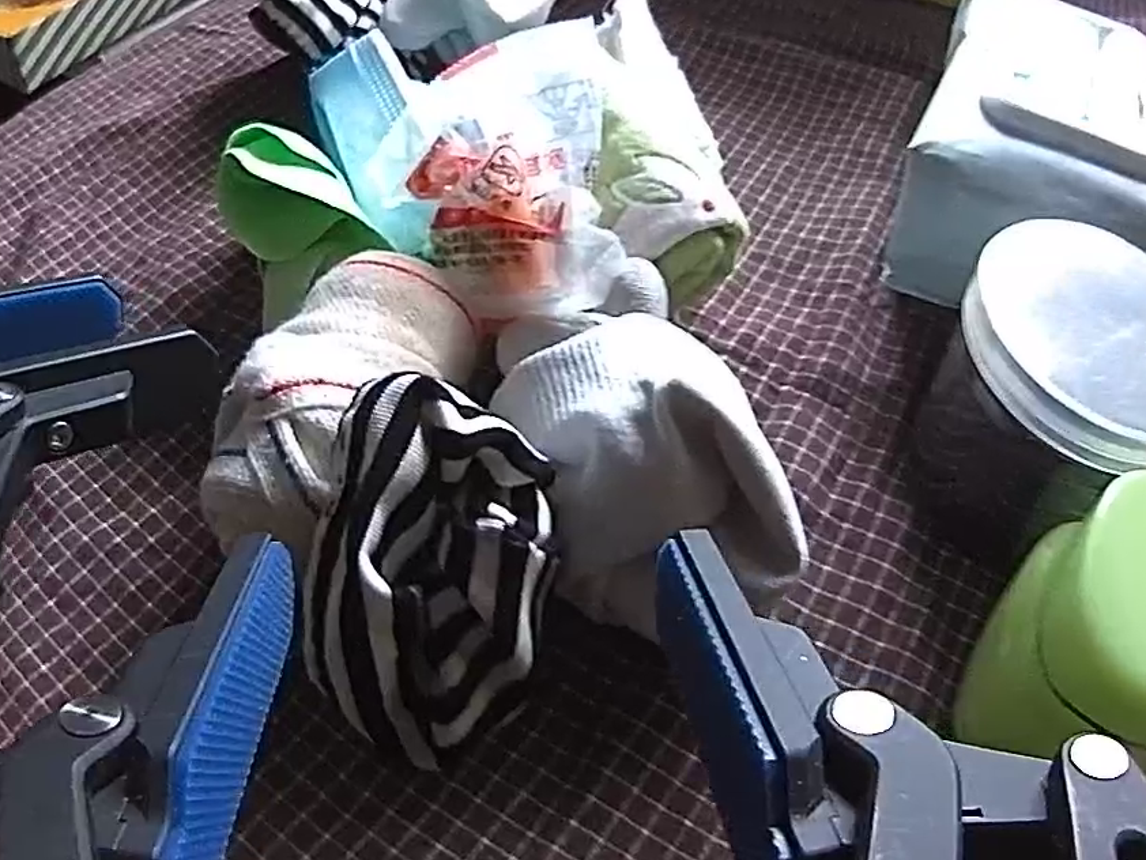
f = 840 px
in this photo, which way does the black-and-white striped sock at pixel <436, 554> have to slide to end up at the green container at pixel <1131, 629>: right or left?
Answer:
right
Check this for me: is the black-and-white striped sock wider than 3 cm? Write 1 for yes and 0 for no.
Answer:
1
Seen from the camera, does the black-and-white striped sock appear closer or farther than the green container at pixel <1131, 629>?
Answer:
farther
